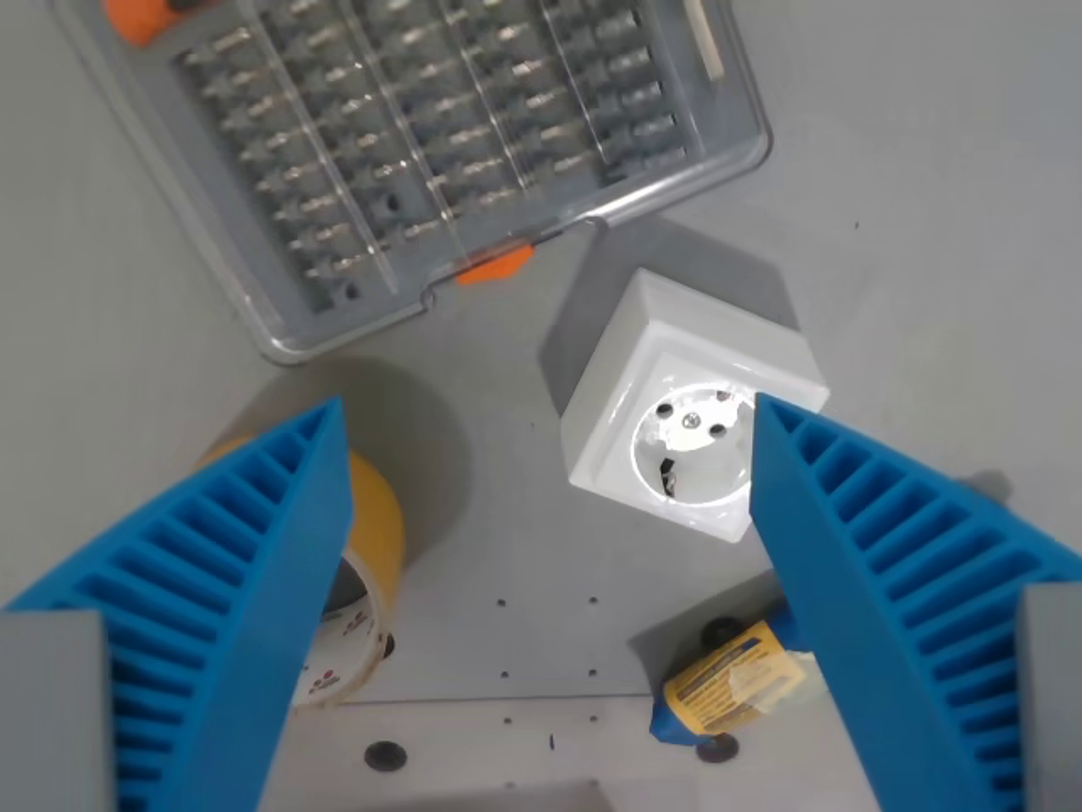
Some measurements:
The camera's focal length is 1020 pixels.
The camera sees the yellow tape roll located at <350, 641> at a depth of 0.37 m.
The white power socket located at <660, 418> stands 0.05 m high.
